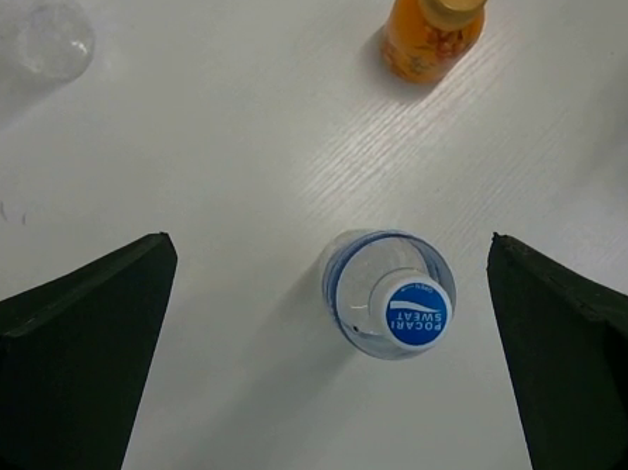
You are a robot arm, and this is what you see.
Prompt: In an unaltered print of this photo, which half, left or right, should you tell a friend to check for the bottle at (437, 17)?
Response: right

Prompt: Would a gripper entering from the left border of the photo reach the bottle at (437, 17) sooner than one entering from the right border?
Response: no

